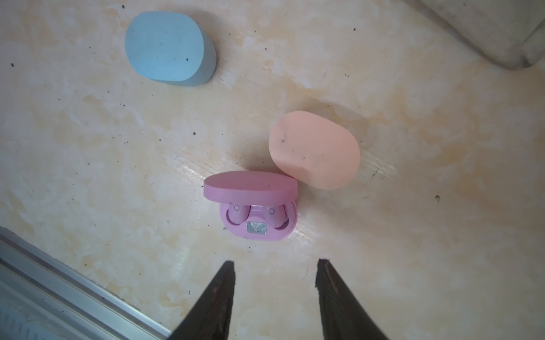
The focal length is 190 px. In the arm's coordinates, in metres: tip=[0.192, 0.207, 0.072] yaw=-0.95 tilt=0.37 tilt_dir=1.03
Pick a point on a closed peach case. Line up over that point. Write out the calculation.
Closed peach case: pixel (314, 150)
Spot straight below the gripper: (284, 230)
Gap right in the image ≈ 0.018 m
Gap up in the image ≈ 0.055 m
Image right, in the arm's axes = (cos(yaw), sin(yaw)) = (cos(-0.95), sin(-0.95)) = (0.582, -0.813)
Image up, in the arm's axes = (-sin(yaw), cos(yaw)) = (0.813, 0.582)
Move = gap right × image right + gap up × image up = 0.018 × (0.582, -0.813) + 0.055 × (0.813, 0.582) = (0.055, 0.017) m
Target = tip + move = (0.192, 0.207) + (0.055, 0.017) = (0.247, 0.224) m
Length of the move = √(0.055² + 0.017²) = 0.058 m
Lined up to begin with (within 0.02 m)? 0.058 ≥ 0.02, so no
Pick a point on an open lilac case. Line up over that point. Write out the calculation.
Open lilac case: pixel (265, 237)
Spot straight below the gripper: (284, 230)
Gap right in the image ≈ -0.015 m
Gap up in the image ≈ -0.007 m
Image right, in the arm's axes = (cos(yaw), sin(yaw)) = (cos(-0.95), sin(-0.95)) = (0.582, -0.813)
Image up, in the arm's axes = (-sin(yaw), cos(yaw)) = (0.813, 0.582)
Move = gap right × image right + gap up × image up = -0.015 × (0.582, -0.813) + (-0.007) × (0.813, 0.582) = (-0.014, 0.008) m
Target = tip + move = (0.192, 0.207) + (-0.014, 0.008) = (0.178, 0.215) m
Length of the move = √((-0.014)² + 0.008²) = 0.016 m
Lined up to begin with (within 0.02 m)? 0.016 < 0.02, so yes
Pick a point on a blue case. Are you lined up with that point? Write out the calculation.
Blue case: pixel (169, 48)
Spot straight below the gripper: (284, 230)
Gap right in the image ≈ -0.078 m
Gap up in the image ≈ 0.116 m
Image right, in the arm's axes = (cos(yaw), sin(yaw)) = (cos(-0.95), sin(-0.95)) = (0.582, -0.813)
Image up, in the arm's axes = (-sin(yaw), cos(yaw)) = (0.813, 0.582)
Move = gap right × image right + gap up × image up = -0.078 × (0.582, -0.813) + 0.116 × (0.813, 0.582) = (0.049, 0.131) m
Target = tip + move = (0.192, 0.207) + (0.049, 0.131) = (0.241, 0.338) m
Length of the move = √(0.049² + 0.131²) = 0.140 m
Lined up (within 0.02 m)? 0.140 ≥ 0.02, so no
